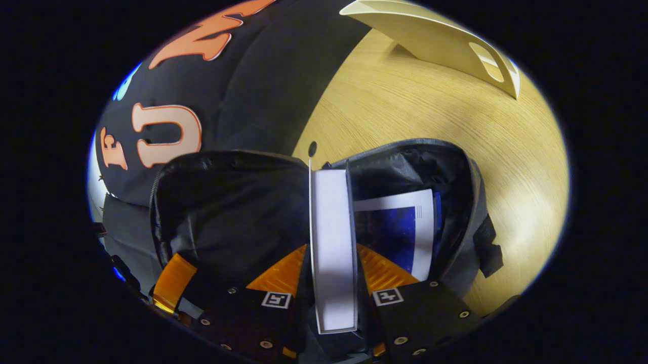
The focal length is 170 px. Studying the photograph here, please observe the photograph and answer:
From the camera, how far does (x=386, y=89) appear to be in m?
0.264

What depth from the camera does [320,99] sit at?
1.679 feet

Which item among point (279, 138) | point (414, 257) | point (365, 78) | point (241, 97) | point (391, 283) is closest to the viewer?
point (391, 283)

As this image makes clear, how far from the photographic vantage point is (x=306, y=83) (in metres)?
0.435

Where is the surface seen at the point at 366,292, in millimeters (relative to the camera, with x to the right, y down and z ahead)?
(23, 68, 72)

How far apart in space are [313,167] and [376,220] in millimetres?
335

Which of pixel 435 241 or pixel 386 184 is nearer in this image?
pixel 435 241

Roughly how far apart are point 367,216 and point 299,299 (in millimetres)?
197

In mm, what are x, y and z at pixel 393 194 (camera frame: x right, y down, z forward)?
(99, 13, 222)

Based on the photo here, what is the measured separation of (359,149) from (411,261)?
0.268 m

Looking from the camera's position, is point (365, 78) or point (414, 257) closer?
point (414, 257)

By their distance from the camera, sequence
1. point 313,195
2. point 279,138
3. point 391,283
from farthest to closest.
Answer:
point 279,138 → point 313,195 → point 391,283

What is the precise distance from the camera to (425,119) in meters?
0.202

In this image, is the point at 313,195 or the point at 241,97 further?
the point at 241,97

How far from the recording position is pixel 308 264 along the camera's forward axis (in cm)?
11.5

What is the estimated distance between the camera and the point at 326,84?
1.524 ft

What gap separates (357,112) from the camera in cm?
34.7

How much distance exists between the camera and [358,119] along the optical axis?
1.122 ft

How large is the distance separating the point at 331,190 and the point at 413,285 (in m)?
0.103

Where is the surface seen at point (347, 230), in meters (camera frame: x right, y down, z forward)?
(0.018, 0.039, 0.124)

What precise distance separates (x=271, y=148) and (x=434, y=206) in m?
0.606

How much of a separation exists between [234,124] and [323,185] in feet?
1.640

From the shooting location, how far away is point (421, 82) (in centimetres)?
19.1
